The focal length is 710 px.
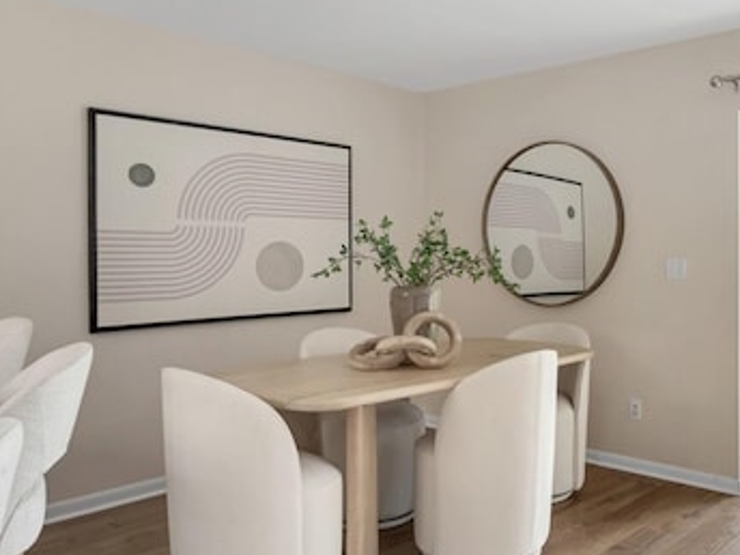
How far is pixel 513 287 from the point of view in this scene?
4333 millimetres

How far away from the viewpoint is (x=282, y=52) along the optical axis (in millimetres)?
4042

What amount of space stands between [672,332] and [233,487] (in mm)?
2471

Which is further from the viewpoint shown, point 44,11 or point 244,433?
point 44,11

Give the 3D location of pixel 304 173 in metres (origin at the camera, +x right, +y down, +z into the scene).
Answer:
(-0.36, -0.61, 4.23)

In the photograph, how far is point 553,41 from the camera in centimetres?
365

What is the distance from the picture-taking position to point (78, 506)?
11.5ft

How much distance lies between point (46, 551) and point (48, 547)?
0.16 feet

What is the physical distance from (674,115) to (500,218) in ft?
4.18

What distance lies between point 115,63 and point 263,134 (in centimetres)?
82

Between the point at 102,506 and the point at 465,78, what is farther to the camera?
the point at 465,78

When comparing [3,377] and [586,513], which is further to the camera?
[586,513]

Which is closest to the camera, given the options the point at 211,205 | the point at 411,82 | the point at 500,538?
the point at 500,538

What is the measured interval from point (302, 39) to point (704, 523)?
3.08 metres

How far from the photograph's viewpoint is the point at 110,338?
3.60 m

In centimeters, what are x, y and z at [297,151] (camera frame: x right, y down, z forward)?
(-40, -73, 420)

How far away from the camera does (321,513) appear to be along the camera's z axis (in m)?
2.32

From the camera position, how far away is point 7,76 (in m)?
3.28

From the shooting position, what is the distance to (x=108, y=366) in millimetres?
3596

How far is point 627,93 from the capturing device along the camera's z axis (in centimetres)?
377

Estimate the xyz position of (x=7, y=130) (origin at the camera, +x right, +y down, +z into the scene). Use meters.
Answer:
(-1.51, -0.63, 3.29)

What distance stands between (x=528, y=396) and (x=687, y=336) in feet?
4.90

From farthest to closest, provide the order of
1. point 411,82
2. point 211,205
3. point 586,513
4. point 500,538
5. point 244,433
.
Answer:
1. point 411,82
2. point 211,205
3. point 586,513
4. point 500,538
5. point 244,433
